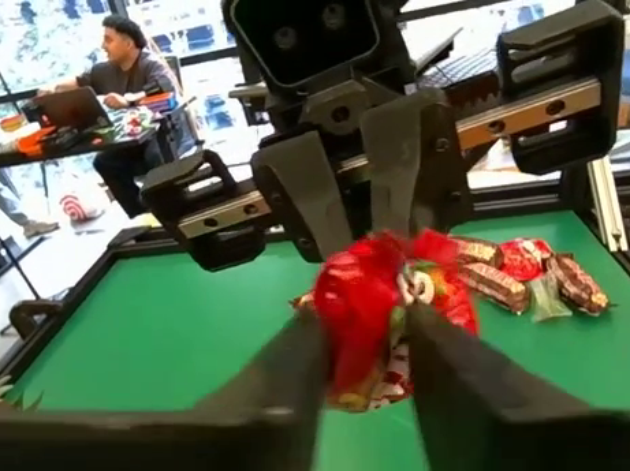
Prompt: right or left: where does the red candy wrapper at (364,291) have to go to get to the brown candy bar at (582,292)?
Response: right

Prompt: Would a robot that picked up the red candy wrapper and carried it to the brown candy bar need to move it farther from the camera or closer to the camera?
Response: farther

